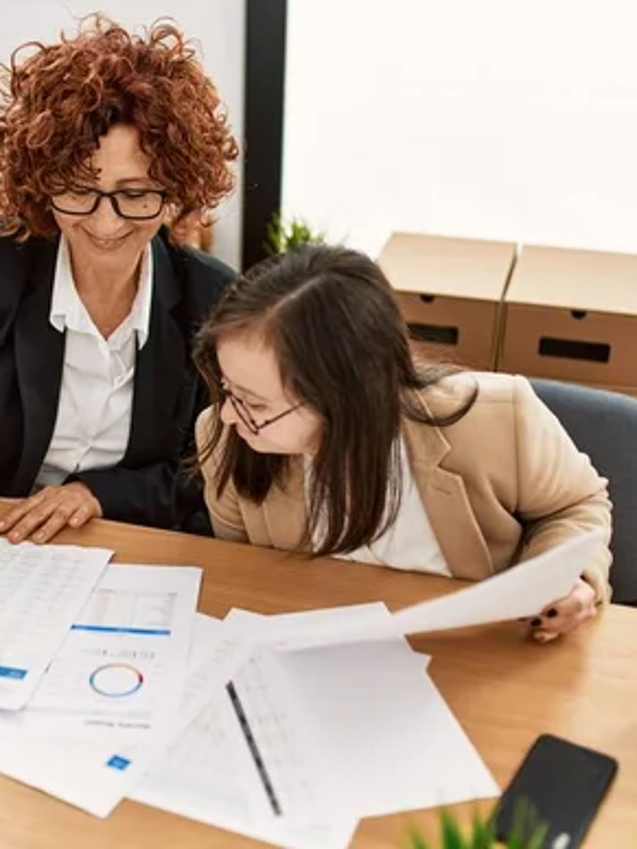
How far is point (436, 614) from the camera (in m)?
1.066
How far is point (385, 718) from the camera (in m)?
1.054
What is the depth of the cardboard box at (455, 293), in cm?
218.9
